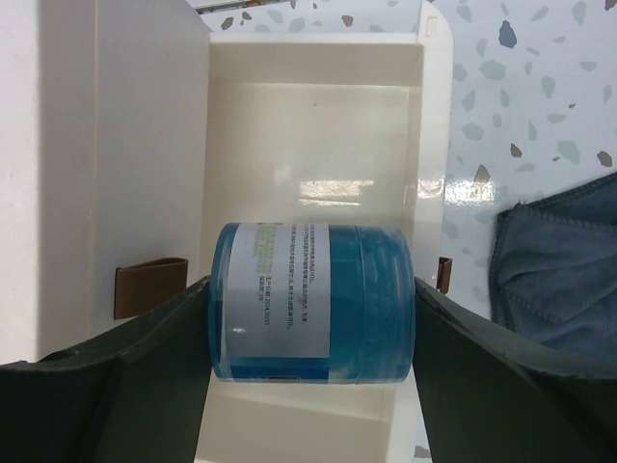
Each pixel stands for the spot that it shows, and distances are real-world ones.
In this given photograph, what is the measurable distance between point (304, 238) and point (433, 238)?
0.080 metres

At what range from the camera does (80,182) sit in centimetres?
12.1

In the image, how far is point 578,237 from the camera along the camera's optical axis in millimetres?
269

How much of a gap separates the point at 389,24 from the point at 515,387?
324 millimetres

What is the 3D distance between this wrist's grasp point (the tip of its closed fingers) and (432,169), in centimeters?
8.2

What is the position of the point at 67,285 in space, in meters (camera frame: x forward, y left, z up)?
(0.120, 0.080, -0.016)

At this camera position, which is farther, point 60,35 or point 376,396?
point 376,396

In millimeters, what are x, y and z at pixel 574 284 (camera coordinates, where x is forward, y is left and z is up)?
(284, -195, -35)

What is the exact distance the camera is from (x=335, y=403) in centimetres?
27.1

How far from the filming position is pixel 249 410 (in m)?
0.267

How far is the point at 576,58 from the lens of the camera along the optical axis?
291 mm

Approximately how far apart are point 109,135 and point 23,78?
0.092ft

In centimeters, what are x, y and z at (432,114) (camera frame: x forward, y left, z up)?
(17.7, -5.4, 5.8)

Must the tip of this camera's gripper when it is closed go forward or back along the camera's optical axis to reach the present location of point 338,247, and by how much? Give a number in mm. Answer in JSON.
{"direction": "back", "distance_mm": 21}

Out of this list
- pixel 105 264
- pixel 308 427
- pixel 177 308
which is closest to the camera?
pixel 177 308

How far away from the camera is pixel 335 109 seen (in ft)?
0.841

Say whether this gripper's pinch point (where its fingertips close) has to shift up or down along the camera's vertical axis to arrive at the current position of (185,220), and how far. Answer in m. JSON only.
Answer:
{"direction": "up", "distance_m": 0.026}

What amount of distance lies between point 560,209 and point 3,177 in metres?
0.335

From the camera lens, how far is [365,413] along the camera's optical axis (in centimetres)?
26.7

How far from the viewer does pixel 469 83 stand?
30.8 centimetres

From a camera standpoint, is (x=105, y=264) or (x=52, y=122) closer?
(x=52, y=122)

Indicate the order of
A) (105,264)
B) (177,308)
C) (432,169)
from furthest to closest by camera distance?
(432,169)
(105,264)
(177,308)

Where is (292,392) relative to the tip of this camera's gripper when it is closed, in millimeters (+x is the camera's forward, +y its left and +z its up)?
(129, 16, -96)

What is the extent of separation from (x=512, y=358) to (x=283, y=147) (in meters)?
0.222

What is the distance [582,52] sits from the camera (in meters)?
0.290

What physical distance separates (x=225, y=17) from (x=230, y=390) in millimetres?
322

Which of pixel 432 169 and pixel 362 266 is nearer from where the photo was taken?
pixel 362 266
